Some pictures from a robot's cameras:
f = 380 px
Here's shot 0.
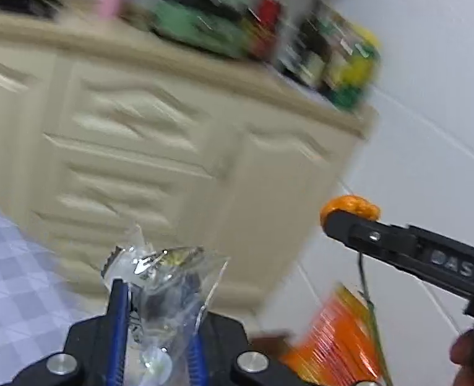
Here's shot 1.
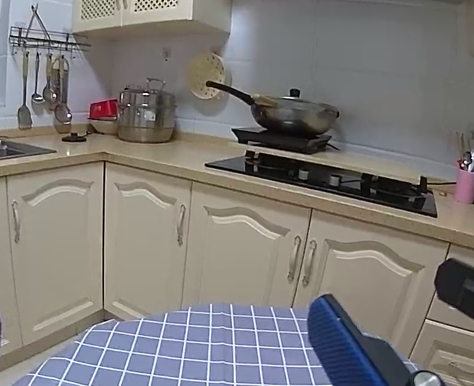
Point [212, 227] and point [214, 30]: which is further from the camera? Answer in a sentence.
Point [214, 30] is the farther one.
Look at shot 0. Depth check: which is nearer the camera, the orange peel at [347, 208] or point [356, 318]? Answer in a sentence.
The orange peel at [347, 208] is closer.
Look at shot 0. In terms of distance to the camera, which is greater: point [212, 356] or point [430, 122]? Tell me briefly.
Point [430, 122].
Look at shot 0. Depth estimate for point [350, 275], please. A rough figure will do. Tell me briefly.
Depth: 103 centimeters.
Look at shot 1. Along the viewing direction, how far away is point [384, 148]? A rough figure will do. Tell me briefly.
Approximately 148 centimeters.
